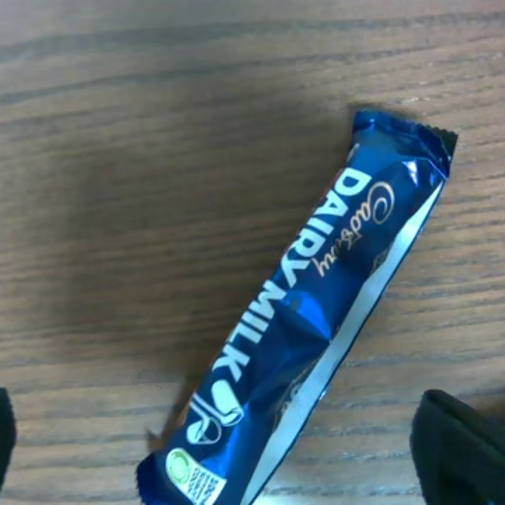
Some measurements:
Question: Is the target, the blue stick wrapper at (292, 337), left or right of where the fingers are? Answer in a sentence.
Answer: With respect to the fingers, the blue stick wrapper at (292, 337) is located on the right.

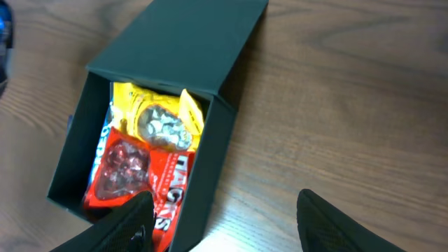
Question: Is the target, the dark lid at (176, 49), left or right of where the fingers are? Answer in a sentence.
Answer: With respect to the fingers, the dark lid at (176, 49) is located on the left.

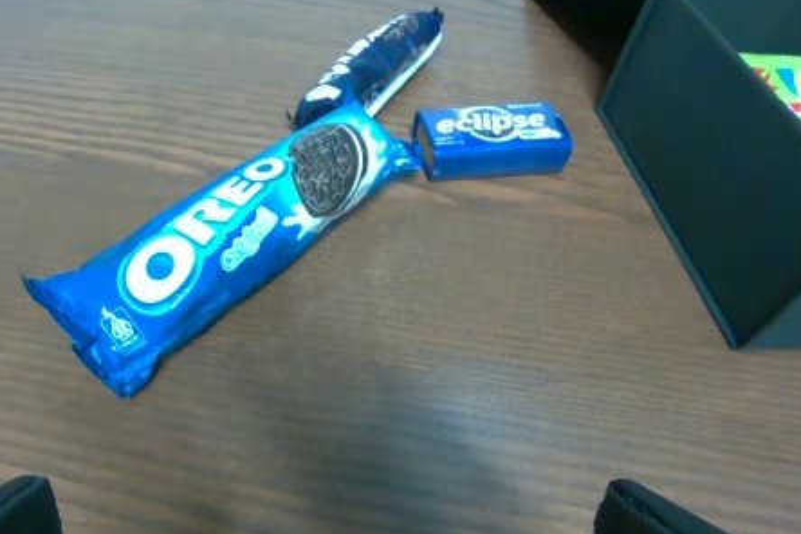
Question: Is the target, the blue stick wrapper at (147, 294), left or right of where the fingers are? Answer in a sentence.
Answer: With respect to the fingers, the blue stick wrapper at (147, 294) is located on the left.

